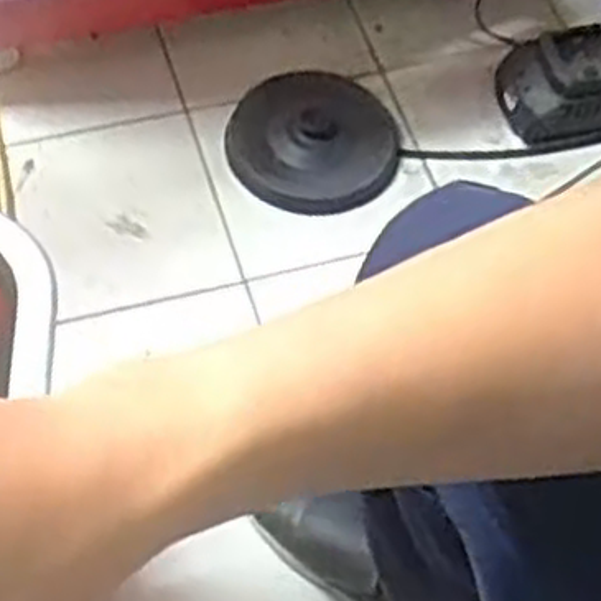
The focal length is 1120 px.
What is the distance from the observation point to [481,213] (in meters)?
0.455

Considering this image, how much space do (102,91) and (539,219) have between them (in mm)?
790

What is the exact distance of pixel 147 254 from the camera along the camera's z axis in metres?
0.977

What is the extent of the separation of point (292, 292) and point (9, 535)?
734mm

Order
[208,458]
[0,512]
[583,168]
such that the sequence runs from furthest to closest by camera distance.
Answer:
[583,168]
[208,458]
[0,512]

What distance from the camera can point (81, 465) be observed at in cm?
25.1

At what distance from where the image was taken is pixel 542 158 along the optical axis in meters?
1.057

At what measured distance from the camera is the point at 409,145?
41.60 inches

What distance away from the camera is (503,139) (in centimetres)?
107.4

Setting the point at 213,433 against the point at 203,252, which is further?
the point at 203,252

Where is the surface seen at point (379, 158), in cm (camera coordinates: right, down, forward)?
(7.0, -12.6, 101.6)

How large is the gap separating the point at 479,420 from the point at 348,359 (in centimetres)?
4.8

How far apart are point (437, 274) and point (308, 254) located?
653mm

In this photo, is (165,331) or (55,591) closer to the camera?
(55,591)

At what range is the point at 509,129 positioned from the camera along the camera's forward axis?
1.074 m

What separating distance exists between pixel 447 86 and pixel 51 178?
39.3cm

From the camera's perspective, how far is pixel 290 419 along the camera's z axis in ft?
0.905

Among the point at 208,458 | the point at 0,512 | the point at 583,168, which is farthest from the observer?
the point at 583,168

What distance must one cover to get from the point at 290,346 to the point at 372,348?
2.2 centimetres

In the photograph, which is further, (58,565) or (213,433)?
(213,433)

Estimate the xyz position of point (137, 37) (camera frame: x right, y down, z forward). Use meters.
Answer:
(-0.152, -0.245, 1.046)

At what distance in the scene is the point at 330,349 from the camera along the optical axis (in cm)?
29.8

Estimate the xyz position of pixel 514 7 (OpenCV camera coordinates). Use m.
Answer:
(0.209, -0.287, 1.134)
